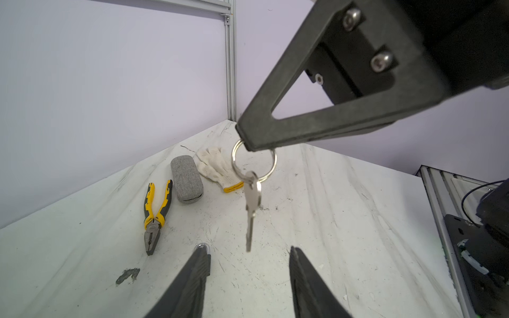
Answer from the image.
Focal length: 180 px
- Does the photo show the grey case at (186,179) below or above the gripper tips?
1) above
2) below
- 1
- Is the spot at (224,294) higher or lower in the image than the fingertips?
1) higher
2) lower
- 2
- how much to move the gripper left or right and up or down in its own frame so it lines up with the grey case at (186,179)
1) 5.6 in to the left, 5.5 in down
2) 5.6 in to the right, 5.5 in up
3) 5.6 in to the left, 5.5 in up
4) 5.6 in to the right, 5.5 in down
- 1
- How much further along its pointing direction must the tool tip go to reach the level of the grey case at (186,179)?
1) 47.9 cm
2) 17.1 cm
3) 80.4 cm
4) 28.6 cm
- 4
